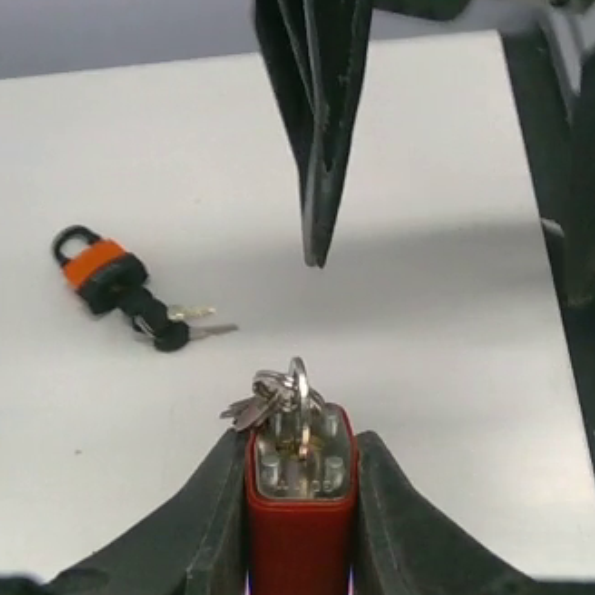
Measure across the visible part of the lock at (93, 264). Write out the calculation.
True size ≈ 4.2 cm
Edge pixels: (70, 284), (119, 244)
Apparent size = √((119 − 70)² + (284 − 244)²) = 63 px
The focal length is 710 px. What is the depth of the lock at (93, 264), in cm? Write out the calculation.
Distance from the camera = focal length × true size ÷ apparent size = 710 × 4.2 ÷ 63 = 47.3 cm
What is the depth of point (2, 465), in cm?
42.2
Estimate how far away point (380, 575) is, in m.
0.08
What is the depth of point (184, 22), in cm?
63.1
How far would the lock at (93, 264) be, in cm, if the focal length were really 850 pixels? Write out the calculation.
Distance from the camera = focal length × true size ÷ apparent size = 850 × 4.2 ÷ 63 = 56.7 cm
